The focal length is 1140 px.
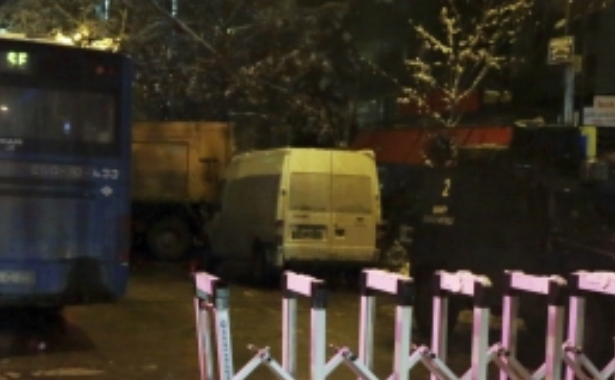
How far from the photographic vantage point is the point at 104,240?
1310cm

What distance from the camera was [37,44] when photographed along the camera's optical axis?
12.9m

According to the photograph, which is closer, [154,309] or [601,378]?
[601,378]

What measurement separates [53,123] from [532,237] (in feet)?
17.9

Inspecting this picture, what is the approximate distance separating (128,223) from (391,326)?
399 cm

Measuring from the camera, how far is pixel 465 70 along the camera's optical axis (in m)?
31.9

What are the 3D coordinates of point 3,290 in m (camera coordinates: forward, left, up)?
(12.65, 3.42, -1.13)

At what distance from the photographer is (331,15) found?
29.3 m

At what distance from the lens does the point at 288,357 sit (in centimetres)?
606

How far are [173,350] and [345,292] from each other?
24.4 feet

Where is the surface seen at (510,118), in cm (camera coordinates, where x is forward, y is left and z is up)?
(2959, -520, 183)

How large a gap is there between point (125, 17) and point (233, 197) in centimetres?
961

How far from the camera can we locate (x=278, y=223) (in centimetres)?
1983

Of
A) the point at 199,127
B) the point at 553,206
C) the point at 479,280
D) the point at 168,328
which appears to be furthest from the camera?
the point at 199,127

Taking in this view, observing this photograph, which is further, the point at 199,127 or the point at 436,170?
the point at 199,127

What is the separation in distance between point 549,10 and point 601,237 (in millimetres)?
21371

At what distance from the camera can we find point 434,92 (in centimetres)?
3122

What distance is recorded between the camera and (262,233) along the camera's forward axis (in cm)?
2056

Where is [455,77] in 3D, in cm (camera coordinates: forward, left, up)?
(3025, -388, 294)

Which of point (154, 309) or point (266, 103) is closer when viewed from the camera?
point (154, 309)

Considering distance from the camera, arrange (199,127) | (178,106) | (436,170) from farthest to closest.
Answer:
(178,106), (199,127), (436,170)

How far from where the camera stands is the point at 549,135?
15329 millimetres

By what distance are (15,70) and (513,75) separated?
2524cm
